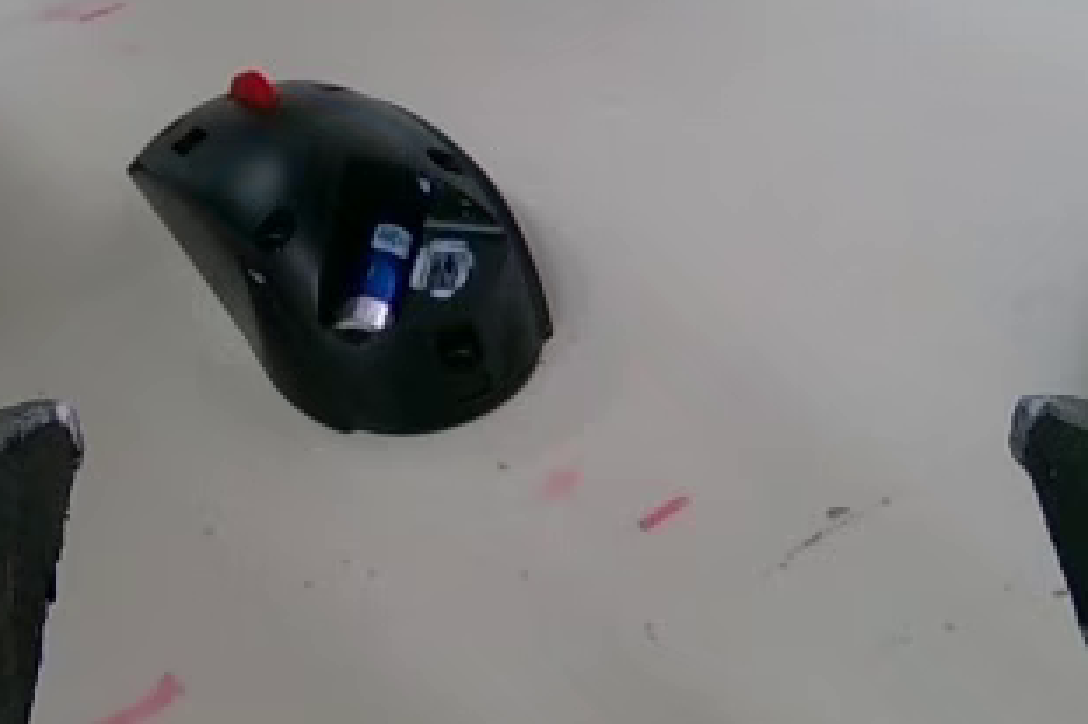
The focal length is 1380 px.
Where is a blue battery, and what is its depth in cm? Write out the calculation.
Position in the image: (383, 288)
Edge pixels: (358, 334), (404, 228)
Size in the image = sqrt((404 - 358)^2 + (334 - 228)^2) = 116 px
True size ≈ 2.3 cm
Distance = focal length * true size / size in the image = 1380 * 2.3 / 116 = 27.4 cm
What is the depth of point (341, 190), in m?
0.271
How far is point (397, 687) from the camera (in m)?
0.225
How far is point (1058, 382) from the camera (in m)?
0.266
